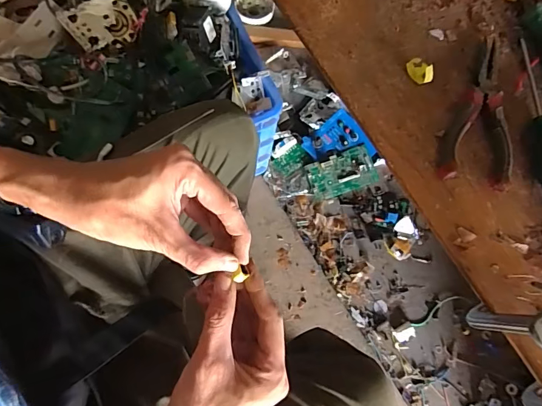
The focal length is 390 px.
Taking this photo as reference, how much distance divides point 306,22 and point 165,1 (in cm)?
44.4

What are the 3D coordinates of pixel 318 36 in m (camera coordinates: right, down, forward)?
(0.048, -0.169, 0.399)

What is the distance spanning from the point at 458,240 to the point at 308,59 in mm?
1004

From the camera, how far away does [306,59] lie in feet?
4.034

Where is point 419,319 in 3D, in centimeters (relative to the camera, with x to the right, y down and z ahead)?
(39.3, 30.9, 103.9)

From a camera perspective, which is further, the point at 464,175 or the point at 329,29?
the point at 329,29

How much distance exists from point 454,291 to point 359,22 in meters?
0.884

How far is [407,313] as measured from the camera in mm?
1042

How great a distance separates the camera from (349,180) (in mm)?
1088

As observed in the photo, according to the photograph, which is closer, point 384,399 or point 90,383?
point 90,383

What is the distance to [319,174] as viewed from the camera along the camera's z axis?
109.8 cm

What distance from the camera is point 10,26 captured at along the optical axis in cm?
59.9

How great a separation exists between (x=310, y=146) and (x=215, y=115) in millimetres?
607

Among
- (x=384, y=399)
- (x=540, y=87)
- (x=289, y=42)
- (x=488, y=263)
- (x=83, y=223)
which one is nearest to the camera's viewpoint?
(x=83, y=223)

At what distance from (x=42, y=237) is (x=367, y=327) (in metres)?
0.875

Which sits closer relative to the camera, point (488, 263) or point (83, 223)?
point (83, 223)

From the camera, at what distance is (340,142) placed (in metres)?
1.111

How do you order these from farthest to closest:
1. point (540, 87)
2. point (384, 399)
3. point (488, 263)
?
point (384, 399) > point (540, 87) > point (488, 263)

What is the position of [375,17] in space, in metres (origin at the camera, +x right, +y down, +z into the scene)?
(0.108, -0.192, 0.407)

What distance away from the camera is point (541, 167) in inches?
13.94

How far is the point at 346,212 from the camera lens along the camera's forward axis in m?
1.103

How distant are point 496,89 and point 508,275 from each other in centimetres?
17.4

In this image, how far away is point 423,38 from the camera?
0.402 meters
